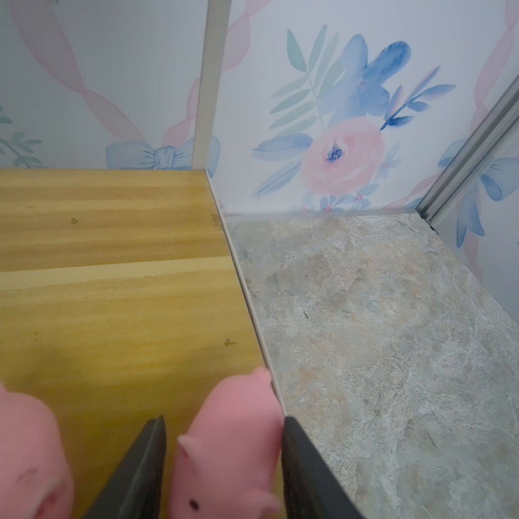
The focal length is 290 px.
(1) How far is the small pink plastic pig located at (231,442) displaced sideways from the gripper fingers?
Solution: right 0.2 cm
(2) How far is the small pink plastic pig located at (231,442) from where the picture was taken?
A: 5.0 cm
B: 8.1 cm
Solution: B
